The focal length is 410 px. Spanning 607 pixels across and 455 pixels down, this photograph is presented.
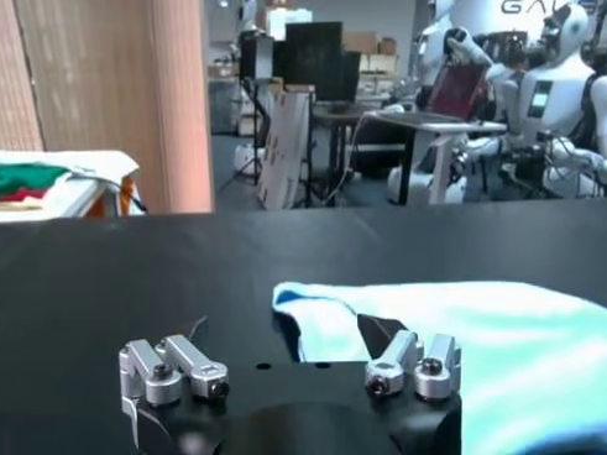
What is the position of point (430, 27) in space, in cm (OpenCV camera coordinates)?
(89.4, -141.0, 294.0)

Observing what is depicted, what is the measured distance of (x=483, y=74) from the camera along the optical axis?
1.842 meters

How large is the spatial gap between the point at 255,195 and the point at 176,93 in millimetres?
1886

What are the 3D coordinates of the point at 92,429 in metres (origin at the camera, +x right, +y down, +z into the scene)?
(-0.150, 0.144, 0.274)

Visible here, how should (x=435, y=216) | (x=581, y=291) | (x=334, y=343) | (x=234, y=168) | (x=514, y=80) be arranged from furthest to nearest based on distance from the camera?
(x=234, y=168) > (x=514, y=80) > (x=435, y=216) > (x=581, y=291) > (x=334, y=343)

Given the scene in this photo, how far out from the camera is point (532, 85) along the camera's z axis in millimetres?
2004

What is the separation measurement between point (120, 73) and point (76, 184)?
1.106 metres

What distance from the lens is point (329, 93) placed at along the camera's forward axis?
10.999 ft

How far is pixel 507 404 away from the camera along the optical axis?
281mm

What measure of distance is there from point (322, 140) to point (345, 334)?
245.5cm

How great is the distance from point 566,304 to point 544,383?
109 mm

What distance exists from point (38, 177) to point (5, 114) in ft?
3.819

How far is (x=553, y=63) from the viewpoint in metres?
1.928

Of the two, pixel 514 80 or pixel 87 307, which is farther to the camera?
pixel 514 80

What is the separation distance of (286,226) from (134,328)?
30.5 centimetres

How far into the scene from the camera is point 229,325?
1.299ft

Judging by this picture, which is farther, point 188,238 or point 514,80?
point 514,80

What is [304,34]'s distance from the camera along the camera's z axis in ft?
7.293

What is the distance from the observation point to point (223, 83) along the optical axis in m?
5.727

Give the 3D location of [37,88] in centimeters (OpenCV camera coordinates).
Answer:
(-106.2, -55.6, 152.5)

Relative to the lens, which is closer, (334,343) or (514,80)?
(334,343)

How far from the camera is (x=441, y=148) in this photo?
1891 millimetres

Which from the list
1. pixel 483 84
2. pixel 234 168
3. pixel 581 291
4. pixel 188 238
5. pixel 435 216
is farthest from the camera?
pixel 234 168
